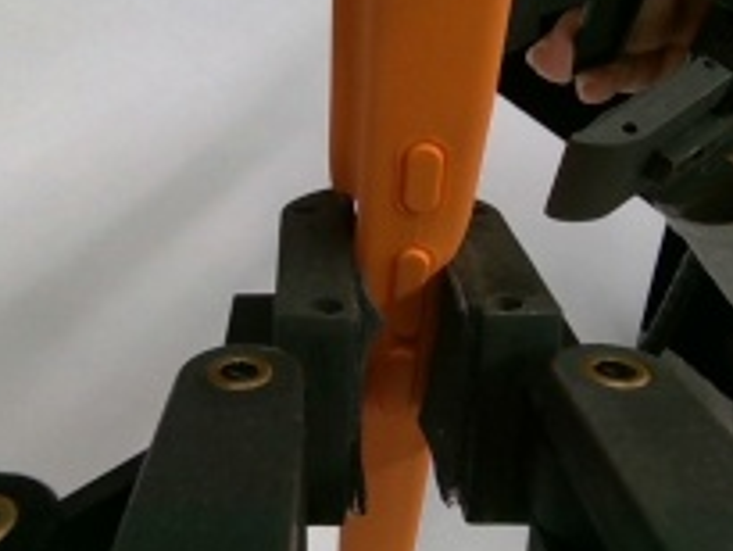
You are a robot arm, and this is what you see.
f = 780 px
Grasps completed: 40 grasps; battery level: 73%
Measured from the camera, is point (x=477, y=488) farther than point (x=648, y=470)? Yep
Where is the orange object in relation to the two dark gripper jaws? Between the two jaws
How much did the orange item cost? I can't tell its price from this photo.
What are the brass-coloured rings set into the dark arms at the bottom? They look like metal bushings or pivot rings at the joints of the gripper.
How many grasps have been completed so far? 40 grasps have been completed so far.
